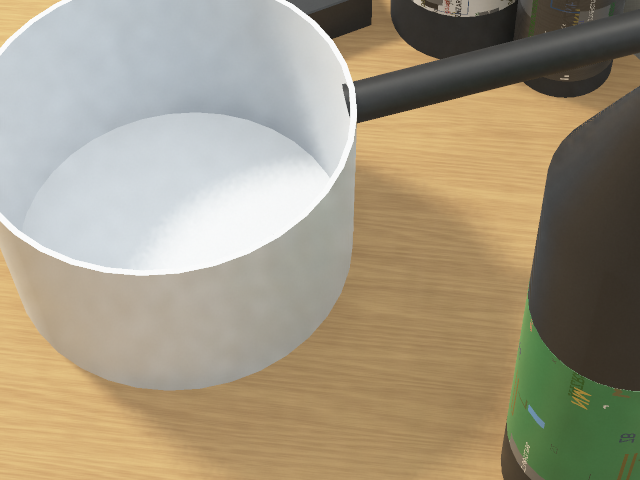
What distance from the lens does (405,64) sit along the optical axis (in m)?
0.920

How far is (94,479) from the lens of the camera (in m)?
0.760

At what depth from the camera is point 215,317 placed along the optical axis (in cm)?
73.4

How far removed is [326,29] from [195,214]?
6.17 inches

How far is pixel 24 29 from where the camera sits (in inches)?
30.99

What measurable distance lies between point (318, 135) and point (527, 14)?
14.3 cm

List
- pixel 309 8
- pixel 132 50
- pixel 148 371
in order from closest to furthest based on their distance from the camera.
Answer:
pixel 148 371 → pixel 132 50 → pixel 309 8

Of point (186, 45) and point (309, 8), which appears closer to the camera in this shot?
point (186, 45)

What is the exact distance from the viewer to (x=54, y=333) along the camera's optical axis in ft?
2.572

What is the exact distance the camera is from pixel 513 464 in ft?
2.377

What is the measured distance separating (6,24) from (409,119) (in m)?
0.270

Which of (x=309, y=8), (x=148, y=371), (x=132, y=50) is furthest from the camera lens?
(x=309, y=8)

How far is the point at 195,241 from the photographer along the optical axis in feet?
2.757

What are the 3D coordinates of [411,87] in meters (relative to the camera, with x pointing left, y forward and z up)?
(-0.047, 0.753, 0.078)

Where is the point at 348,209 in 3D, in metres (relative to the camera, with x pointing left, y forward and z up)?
(-0.015, 0.775, 0.016)

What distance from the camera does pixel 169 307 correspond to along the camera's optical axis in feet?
2.358

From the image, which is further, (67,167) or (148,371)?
(67,167)

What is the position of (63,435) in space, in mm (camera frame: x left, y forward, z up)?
(135, 775, -103)

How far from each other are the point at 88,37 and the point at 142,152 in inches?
3.34

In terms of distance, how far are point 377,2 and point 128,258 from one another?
0.814 feet

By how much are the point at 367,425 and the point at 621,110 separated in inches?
11.45

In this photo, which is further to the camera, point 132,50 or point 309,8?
point 309,8

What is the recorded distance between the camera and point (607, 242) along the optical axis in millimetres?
544
